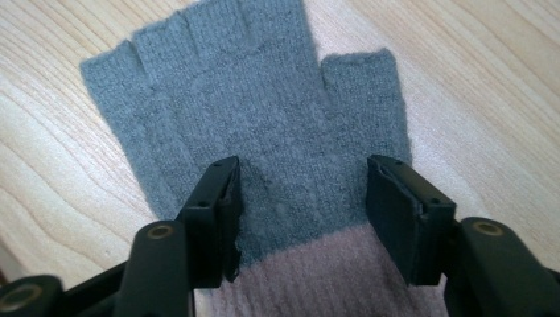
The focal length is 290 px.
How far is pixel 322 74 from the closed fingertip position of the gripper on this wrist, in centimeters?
4.3

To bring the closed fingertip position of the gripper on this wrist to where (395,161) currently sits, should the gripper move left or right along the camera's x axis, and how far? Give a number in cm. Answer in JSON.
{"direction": "right", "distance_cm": 2.6}

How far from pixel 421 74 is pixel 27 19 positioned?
0.165 m

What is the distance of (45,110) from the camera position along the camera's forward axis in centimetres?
11.7

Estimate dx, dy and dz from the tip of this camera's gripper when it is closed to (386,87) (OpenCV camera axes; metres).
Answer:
(0.033, -0.037, 0.001)

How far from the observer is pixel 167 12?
11.9cm

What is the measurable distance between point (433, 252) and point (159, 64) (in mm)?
115

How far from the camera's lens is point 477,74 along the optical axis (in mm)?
114

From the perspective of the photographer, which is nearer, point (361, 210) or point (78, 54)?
point (361, 210)

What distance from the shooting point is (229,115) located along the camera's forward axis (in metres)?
0.099

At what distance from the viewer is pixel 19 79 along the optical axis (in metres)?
0.118

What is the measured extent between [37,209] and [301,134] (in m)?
0.110

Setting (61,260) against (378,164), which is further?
(61,260)

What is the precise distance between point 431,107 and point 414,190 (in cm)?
5.9

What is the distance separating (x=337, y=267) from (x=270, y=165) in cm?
4.7

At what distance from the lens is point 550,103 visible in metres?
0.113

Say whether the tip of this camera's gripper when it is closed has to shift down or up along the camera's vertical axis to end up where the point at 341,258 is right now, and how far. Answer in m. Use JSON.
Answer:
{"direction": "down", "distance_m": 0.026}

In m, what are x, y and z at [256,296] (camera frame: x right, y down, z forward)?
(-0.008, 0.053, 0.109)

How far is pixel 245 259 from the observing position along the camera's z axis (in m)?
0.095

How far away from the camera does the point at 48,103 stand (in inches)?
4.60

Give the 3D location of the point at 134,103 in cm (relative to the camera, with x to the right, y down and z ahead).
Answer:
(-5.9, -2.3, 11.6)

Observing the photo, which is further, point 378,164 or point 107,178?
point 107,178

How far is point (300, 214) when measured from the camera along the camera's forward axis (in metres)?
0.093

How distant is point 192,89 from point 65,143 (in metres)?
0.056

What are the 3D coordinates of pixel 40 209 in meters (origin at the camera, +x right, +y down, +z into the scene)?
(-0.096, 0.020, 0.114)
